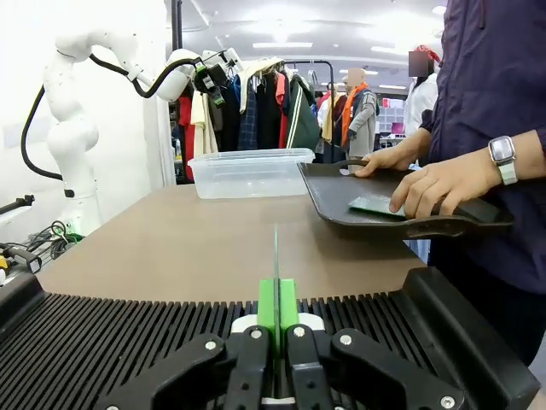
What is the distance between the camera and the surface at [98, 211], in mm? Leave out the unit. 899
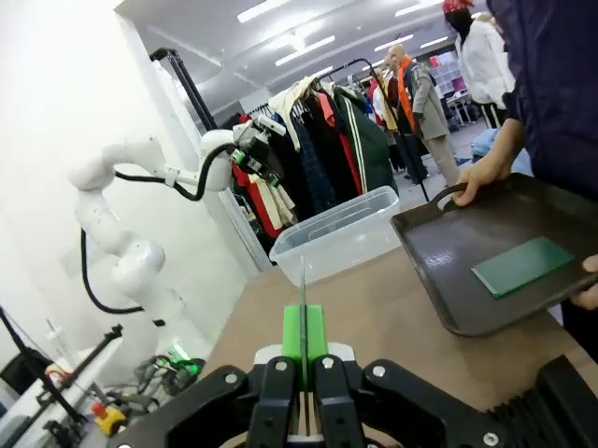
What is the distance between the camera and the surface at [177, 139], in mm? Leave out the unit. 1959
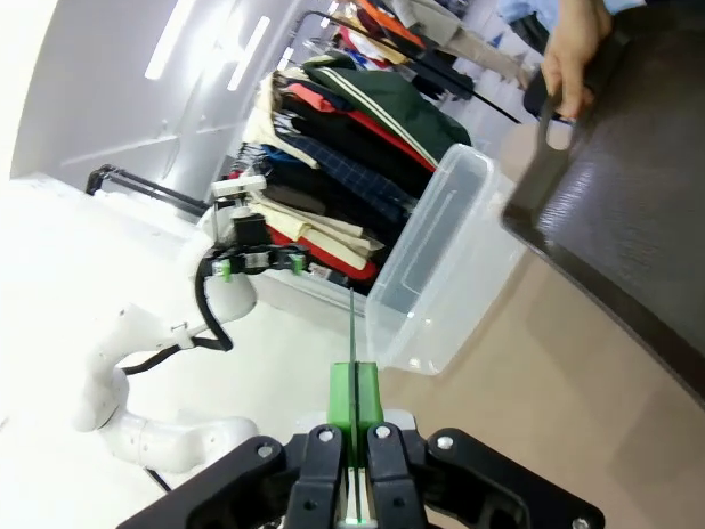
What is the distance between the camera and the surface at [90, 471], in mm? Leave out the unit. 2161
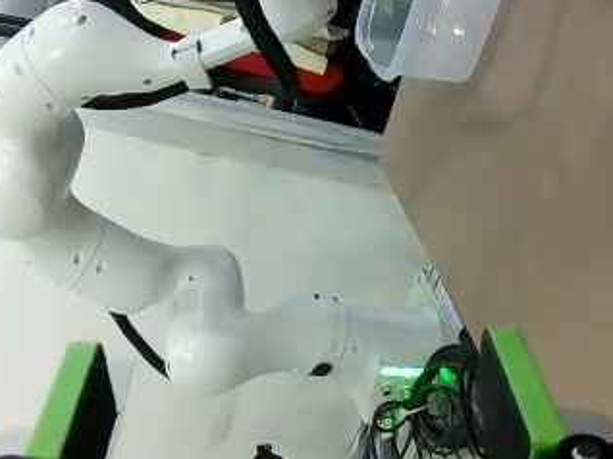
What is the distance between the camera and the surface at [27, 330], in mm? Leave out the unit. 2169
